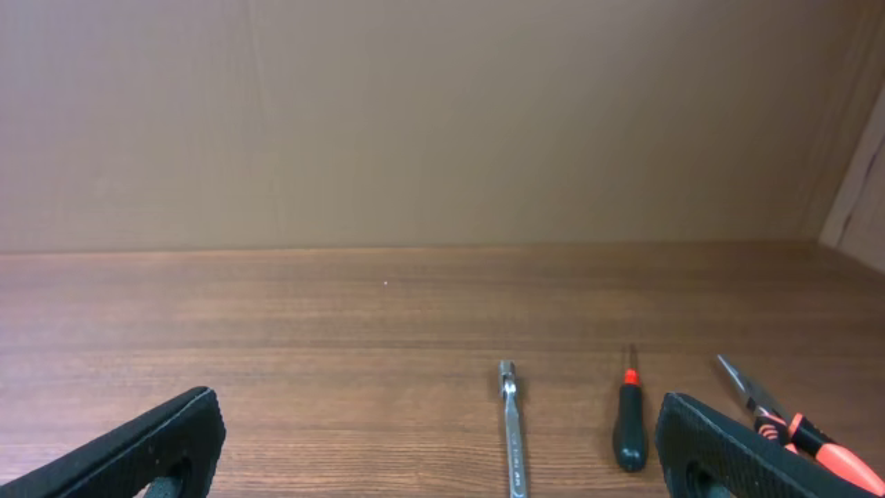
Pushing the screwdriver at (628, 436) from its right side in the image, would it travel toward the edge or the middle of the photo?
Answer: The middle.
If this photo were flipped top to bottom, would the orange pliers at (797, 435) appear to the right or left of the screwdriver at (628, 436)?
Answer: Right.
Which side should I shove the orange pliers at (797, 435) from, left or right, so it slides out of the frame across the closer side edge?
Answer: Left.
